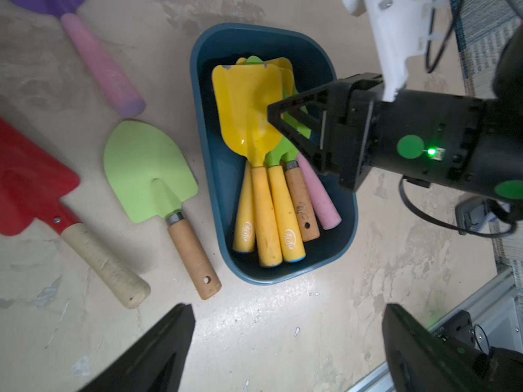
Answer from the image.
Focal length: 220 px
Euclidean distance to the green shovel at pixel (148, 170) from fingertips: 21.2cm
